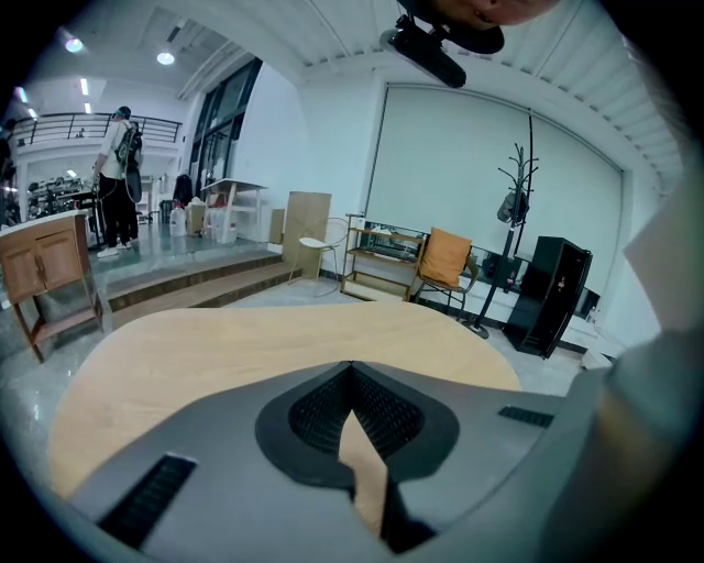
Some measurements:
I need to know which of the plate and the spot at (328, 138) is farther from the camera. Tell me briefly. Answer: I can't find the plate in this picture.
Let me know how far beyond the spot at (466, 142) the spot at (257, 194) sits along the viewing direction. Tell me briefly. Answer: The spot at (257, 194) is 53 centimeters farther back.
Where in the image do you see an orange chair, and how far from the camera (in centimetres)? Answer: (443, 258), 134 centimeters
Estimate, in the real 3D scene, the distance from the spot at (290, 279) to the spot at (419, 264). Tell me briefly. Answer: Looks like 135 centimeters.
